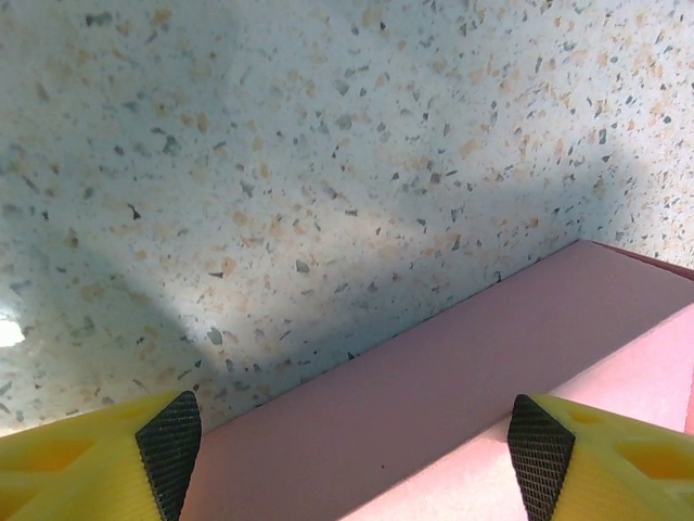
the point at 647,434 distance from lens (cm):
7.0
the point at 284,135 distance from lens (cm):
8.9
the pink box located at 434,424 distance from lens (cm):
9.4
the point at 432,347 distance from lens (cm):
11.5
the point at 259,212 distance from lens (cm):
9.3
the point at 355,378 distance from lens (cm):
11.2
